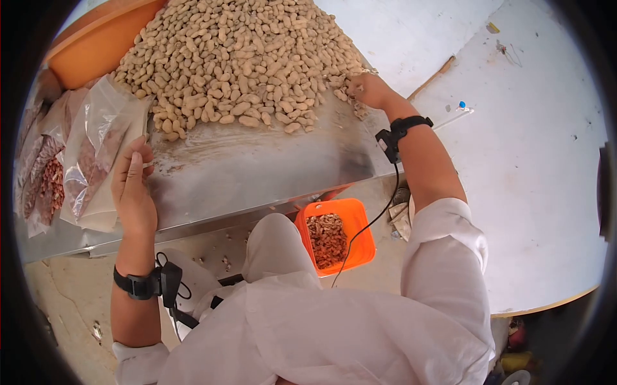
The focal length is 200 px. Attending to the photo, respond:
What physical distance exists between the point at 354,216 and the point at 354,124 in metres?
0.571

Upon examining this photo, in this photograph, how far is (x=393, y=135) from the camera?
1.059ft

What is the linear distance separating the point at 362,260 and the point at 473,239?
0.776 meters

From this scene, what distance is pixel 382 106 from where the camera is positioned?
0.341 metres

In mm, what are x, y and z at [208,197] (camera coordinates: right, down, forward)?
(-151, 9, 256)

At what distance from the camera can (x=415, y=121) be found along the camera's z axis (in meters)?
0.290

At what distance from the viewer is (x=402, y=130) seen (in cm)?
30.0

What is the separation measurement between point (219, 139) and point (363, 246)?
798mm

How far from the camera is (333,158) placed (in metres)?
0.373

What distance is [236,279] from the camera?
0.513 m

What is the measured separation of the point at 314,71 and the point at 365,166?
9.97 inches

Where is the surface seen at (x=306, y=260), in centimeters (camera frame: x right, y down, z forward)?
(-1.8, 19.6, 53.9)

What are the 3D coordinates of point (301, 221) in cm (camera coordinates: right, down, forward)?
(-4.3, 12.0, 78.9)

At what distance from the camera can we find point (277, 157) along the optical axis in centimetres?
32.0

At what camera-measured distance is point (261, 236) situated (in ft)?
1.771

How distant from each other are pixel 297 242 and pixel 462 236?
0.451m

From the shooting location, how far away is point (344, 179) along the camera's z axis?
361 millimetres
